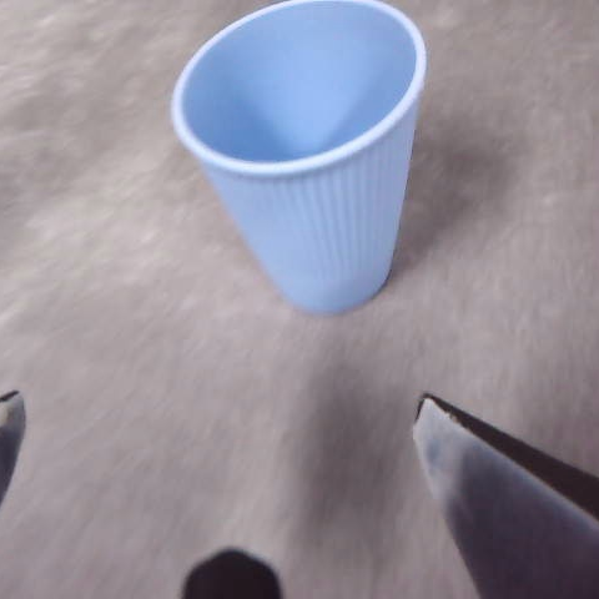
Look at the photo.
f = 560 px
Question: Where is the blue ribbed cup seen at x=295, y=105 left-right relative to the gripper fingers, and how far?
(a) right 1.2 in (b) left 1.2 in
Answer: a

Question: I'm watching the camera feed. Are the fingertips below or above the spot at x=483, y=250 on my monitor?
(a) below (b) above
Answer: a

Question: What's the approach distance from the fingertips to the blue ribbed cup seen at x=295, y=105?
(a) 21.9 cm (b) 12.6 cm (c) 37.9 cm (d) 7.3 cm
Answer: b

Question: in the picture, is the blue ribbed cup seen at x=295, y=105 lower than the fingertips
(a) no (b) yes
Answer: a

